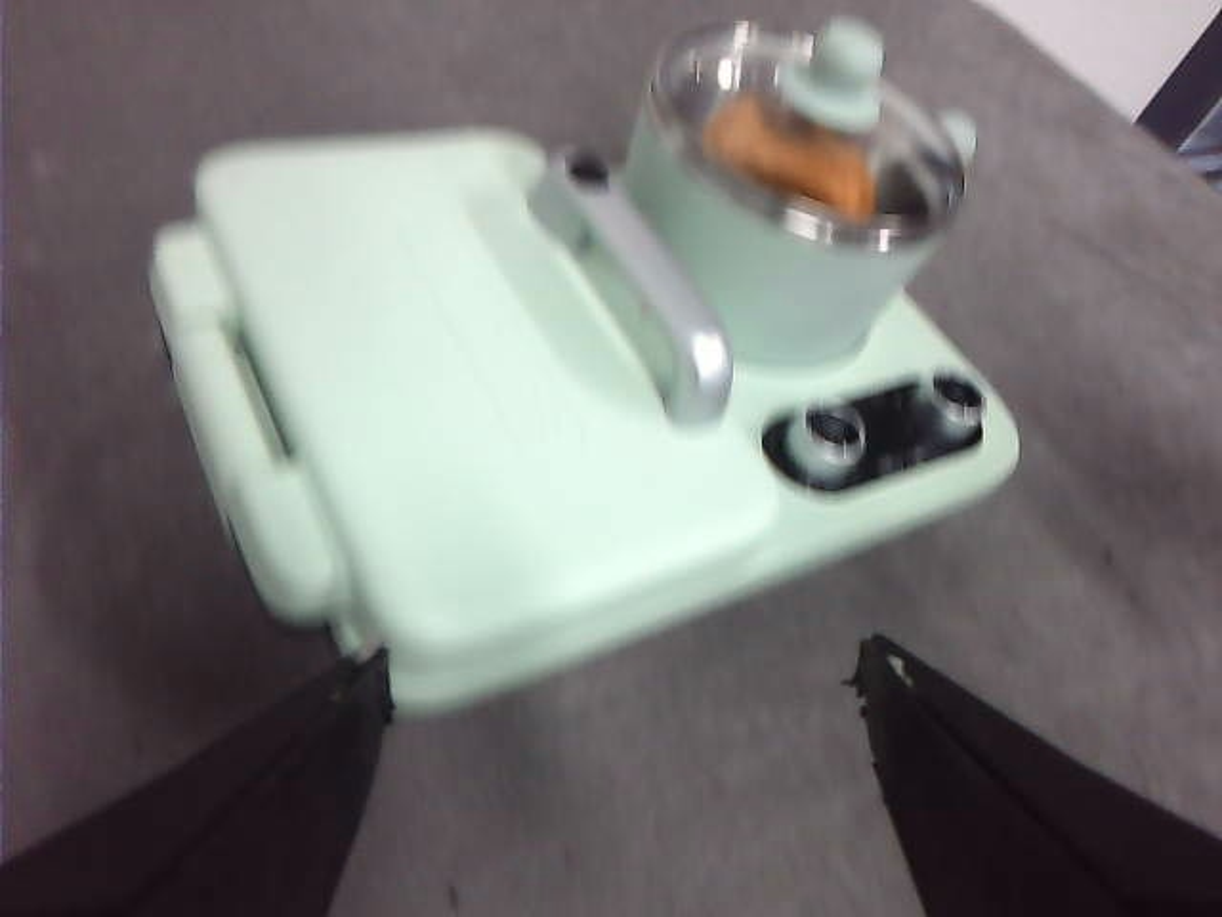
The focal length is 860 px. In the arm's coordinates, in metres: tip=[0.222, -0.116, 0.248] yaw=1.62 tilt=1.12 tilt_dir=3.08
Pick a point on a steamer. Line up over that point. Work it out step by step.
Steamer: at (783, 258)
Spot straight below the gripper: below the image
Gap right in the image ≈ 0.087 m
Gap up in the image ≈ 0.251 m
Image right, in the arm's axes = (cos(yaw), sin(yaw)) = (cos(1.62), sin(1.62)) = (-0.049, 0.999)
Image up, in the arm's axes = (-sin(yaw), cos(yaw)) = (-0.999, -0.049)
Move = gap right * image right + gap up * image up = 0.087 * (-0.049, 0.999) + 0.251 * (-0.999, -0.049) = (-0.255, 0.075) m
Target = tip + move = (0.222, -0.116) + (-0.255, 0.075) = (-0.033, -0.041) m
Length of the move = sqrt((-0.255)^2 + 0.075^2) = 0.266 m
Lined up before the move (within 0.02 m)? 0.266 >= 0.02, so no
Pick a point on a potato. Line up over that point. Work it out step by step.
Potato: at (793, 157)
Spot straight below the gripper: below the image
Gap right in the image ≈ 0.093 m
Gap up in the image ≈ 0.309 m
Image right, in the arm's axes = (cos(yaw), sin(yaw)) = (cos(1.62), sin(1.62)) = (-0.049, 0.999)
Image up, in the arm's axes = (-sin(yaw), cos(yaw)) = (-0.999, -0.049)
Move = gap right * image right + gap up * image up = 0.093 * (-0.049, 0.999) + 0.309 * (-0.999, -0.049) = (-0.313, 0.078) m
Target = tip + move = (0.222, -0.116) + (-0.313, 0.078) = (-0.091, -0.038) m
Length of the move = sqrt((-0.313)^2 + 0.078^2) = 0.323 m
Lined up before the move (within 0.02 m)? 0.323 >= 0.02, so no
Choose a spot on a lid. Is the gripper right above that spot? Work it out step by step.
Lid: at (812, 125)
Spot straight below the gripper: below the image
Gap right in the image ≈ 0.099 m
Gap up in the image ≈ 0.319 m
Image right, in the arm's axes = (cos(yaw), sin(yaw)) = (cos(1.62), sin(1.62)) = (-0.049, 0.999)
Image up, in the arm's axes = (-sin(yaw), cos(yaw)) = (-0.999, -0.049)
Move = gap right * image right + gap up * image up = 0.099 * (-0.049, 0.999) + 0.319 * (-0.999, -0.049) = (-0.324, 0.083) m
Target = tip + move = (0.222, -0.116) + (-0.324, 0.083) = (-0.102, -0.033) m
Length of the move = sqrt((-0.324)^2 + 0.083^2) = 0.334 m
Lined up (within 0.02 m)? 0.334 >= 0.02, so no
